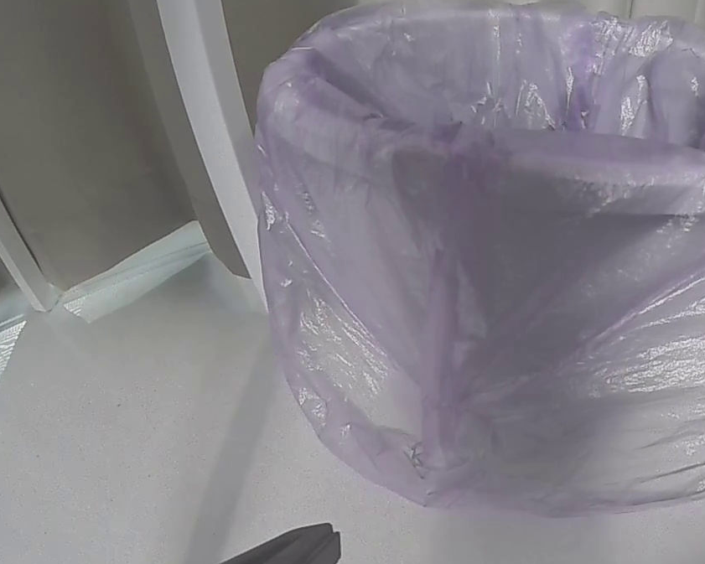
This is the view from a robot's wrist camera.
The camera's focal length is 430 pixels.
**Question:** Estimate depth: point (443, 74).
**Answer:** 9.3 inches

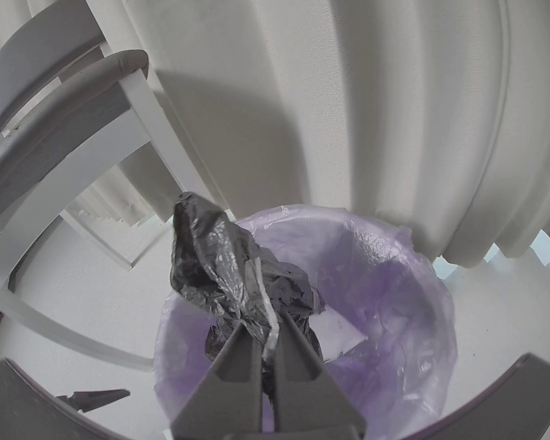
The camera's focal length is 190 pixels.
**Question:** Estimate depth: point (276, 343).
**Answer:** 2.5 inches

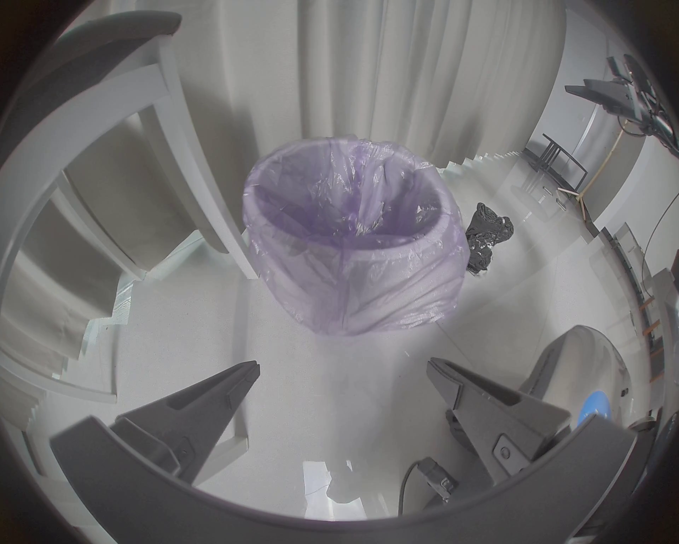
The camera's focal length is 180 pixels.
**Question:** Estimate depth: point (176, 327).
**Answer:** 12.3 inches

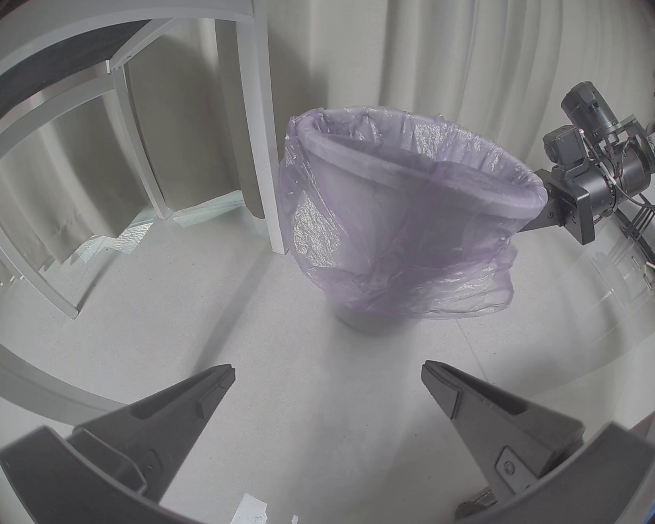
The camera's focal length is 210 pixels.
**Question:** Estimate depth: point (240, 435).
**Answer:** 7.4 inches

